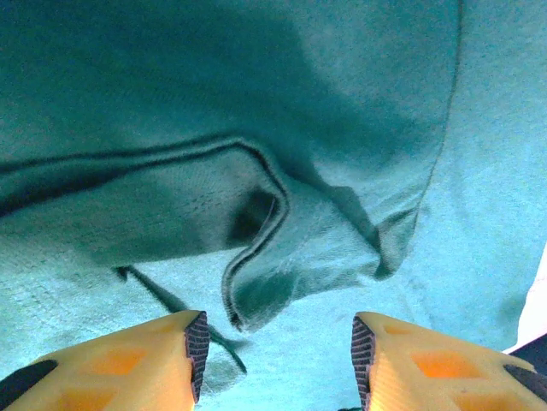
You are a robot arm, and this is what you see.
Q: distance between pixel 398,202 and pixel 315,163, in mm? 55 millimeters
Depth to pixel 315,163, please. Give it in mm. 99 millimeters
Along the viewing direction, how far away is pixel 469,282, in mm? 235 millimeters
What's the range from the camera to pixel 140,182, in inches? 3.3 inches
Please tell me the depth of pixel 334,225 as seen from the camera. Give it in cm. 10.6 centimeters
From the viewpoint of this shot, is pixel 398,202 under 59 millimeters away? No
